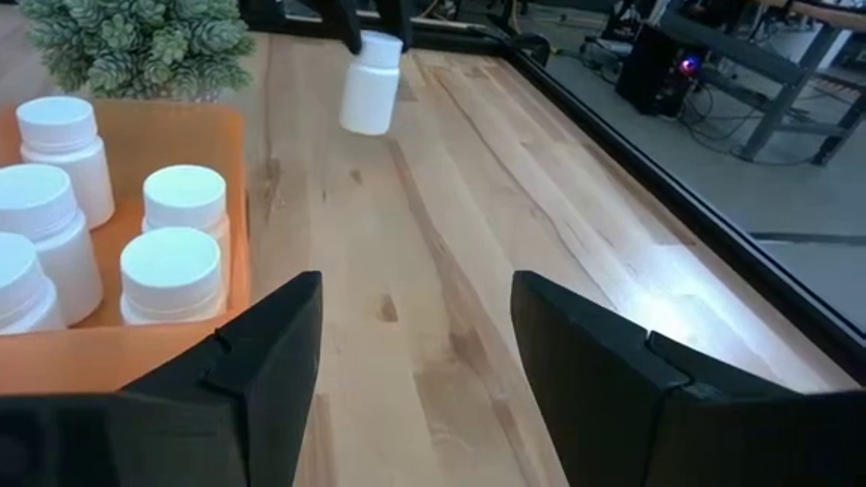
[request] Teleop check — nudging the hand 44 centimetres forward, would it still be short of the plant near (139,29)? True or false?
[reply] false
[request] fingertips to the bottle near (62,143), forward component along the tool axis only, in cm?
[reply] 16.0 centimetres
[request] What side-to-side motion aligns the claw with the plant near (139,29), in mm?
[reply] left: 167 millimetres
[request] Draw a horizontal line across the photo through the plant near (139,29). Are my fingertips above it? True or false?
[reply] false
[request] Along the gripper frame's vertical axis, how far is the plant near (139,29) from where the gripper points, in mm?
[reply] up: 58 millimetres
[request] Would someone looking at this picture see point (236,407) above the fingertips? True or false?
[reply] false
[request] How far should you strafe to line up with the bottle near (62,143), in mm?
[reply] left: 181 millimetres
